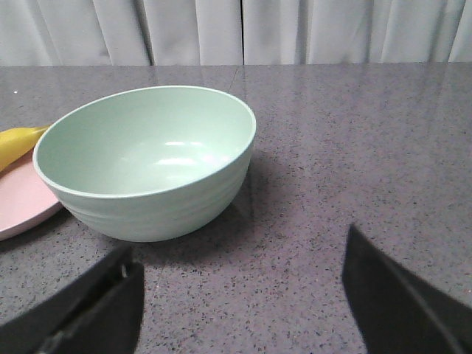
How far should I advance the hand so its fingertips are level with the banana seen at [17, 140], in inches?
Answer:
13.3 in
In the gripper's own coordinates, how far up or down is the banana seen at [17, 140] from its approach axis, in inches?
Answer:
down 2.2 in
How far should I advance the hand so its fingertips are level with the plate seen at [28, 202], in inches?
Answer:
10.5 in
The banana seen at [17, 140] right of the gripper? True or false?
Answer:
false
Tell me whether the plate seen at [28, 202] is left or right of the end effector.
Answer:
left
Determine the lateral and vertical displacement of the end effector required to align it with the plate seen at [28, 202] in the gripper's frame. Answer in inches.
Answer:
left 9.2 in, then down 4.2 in
